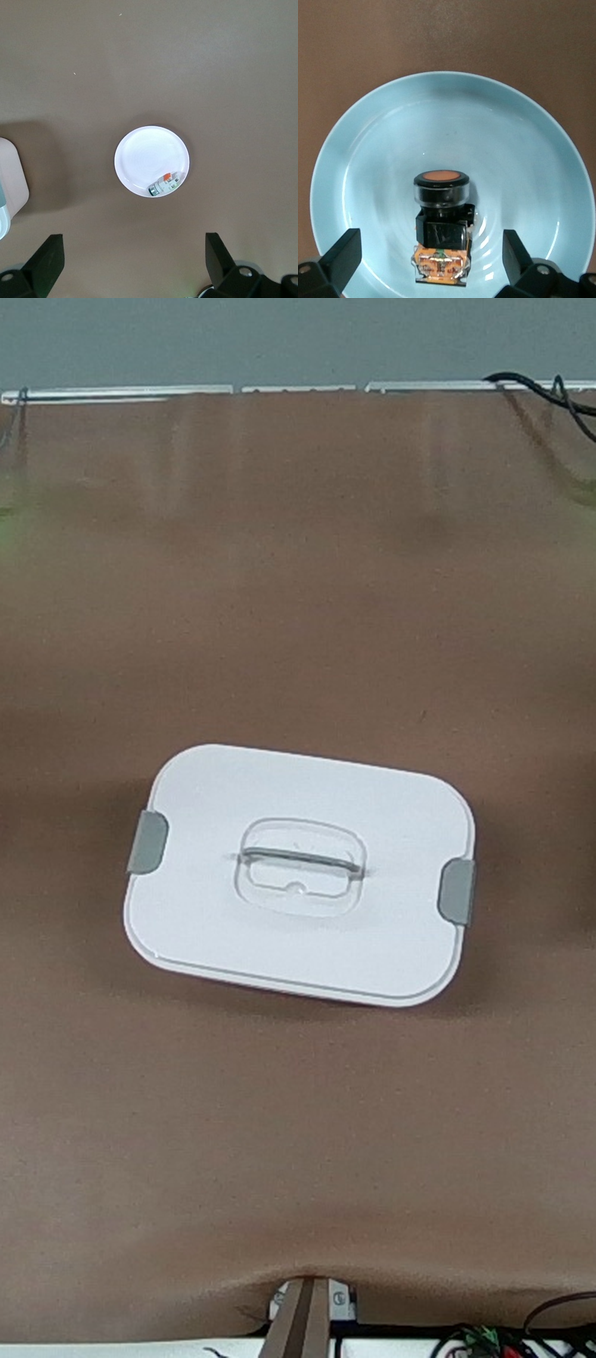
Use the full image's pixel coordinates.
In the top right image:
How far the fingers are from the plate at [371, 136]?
8.5 centimetres.
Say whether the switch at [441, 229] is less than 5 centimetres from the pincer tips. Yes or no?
Yes.
